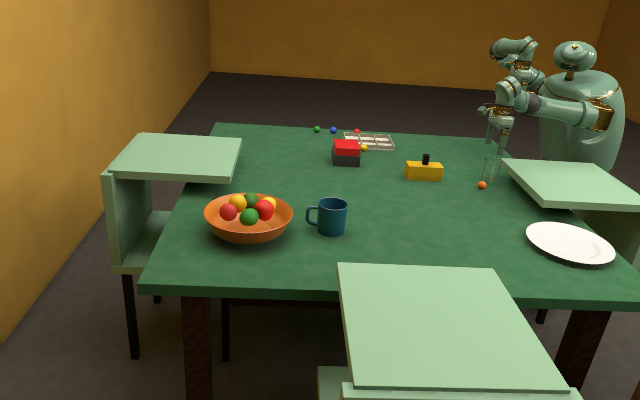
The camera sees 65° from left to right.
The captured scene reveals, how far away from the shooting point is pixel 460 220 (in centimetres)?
167.9

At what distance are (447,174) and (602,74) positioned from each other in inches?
32.71

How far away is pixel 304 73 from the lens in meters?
7.036

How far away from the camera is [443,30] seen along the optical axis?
6868mm

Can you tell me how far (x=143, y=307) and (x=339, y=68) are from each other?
17.711ft

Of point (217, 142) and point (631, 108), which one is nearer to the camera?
point (217, 142)

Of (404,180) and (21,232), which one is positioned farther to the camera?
(21,232)

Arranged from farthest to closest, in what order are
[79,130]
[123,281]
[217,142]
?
[79,130], [217,142], [123,281]

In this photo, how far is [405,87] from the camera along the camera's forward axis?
6987 millimetres

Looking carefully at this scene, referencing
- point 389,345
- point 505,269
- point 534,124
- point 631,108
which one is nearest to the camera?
point 389,345

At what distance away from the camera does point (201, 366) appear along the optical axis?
1.463 metres

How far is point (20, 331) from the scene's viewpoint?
2088 mm

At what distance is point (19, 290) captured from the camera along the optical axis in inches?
83.66

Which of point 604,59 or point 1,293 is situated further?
point 604,59

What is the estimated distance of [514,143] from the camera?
500.2 cm

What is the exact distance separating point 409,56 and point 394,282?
632.0 cm

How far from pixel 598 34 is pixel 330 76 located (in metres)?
3.793

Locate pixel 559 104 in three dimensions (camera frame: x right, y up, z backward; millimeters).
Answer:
(944, 377, -1968)

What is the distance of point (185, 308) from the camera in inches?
53.97

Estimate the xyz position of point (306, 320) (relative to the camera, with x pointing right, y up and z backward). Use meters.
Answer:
(-0.062, -0.554, -2.292)

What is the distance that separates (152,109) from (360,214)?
2.949m

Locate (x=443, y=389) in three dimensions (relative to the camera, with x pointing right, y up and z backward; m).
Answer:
(0.221, -0.339, -0.892)

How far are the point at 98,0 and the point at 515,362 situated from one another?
2.872 metres
